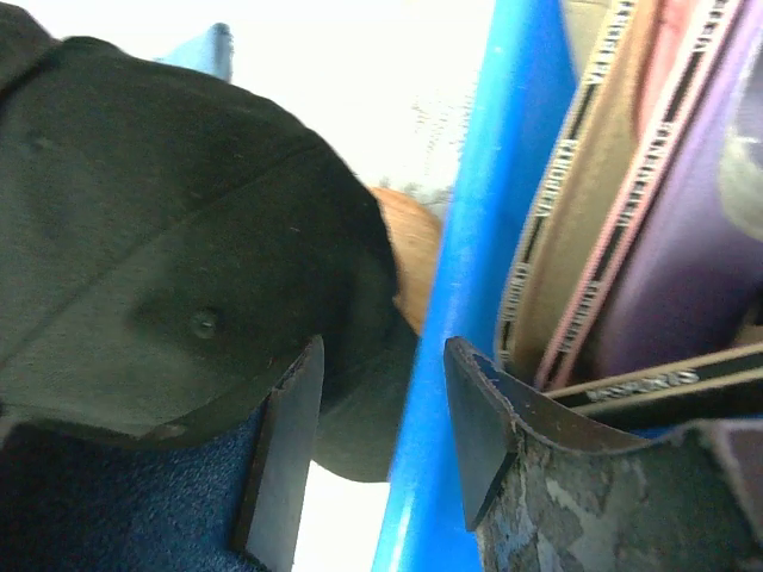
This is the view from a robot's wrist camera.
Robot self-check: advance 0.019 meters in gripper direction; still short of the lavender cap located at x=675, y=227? nope
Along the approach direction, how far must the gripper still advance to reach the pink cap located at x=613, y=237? 0.6 centimeters
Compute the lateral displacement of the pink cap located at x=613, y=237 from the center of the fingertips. right: 5.9 centimeters
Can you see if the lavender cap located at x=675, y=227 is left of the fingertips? nope
